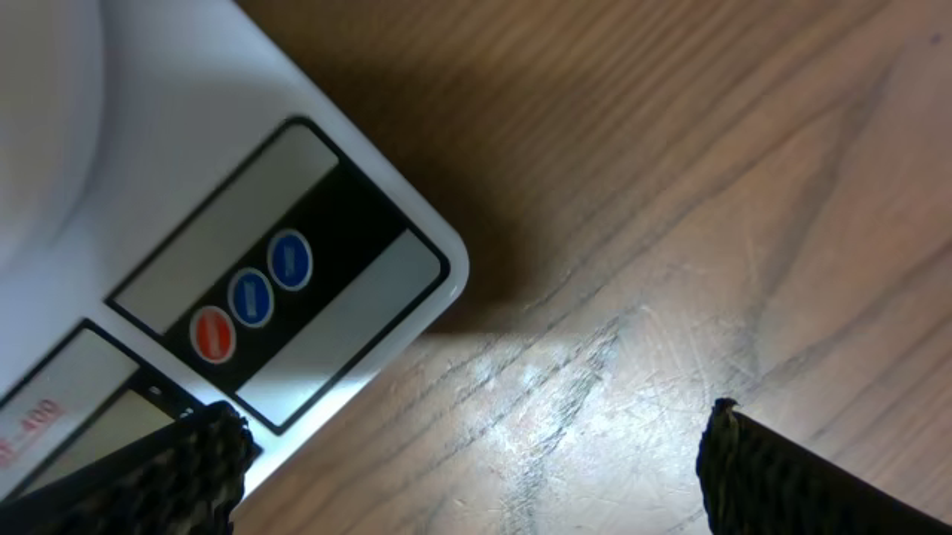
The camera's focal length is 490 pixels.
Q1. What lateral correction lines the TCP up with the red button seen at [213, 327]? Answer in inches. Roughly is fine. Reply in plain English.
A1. For the red button seen at [213, 327]: 3 in to the left.

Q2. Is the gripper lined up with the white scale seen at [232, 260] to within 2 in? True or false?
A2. False.

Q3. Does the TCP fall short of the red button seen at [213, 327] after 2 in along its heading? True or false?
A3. False.

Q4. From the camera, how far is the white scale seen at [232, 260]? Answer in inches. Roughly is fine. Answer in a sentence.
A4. It's 5 in away.

